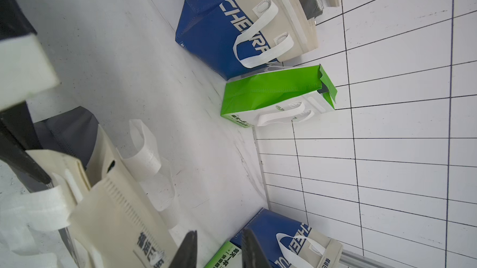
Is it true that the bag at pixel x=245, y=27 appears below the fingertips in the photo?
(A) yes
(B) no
B
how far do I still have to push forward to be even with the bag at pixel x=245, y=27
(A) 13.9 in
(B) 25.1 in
A
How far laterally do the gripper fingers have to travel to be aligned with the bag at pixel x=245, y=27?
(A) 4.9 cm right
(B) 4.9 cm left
A
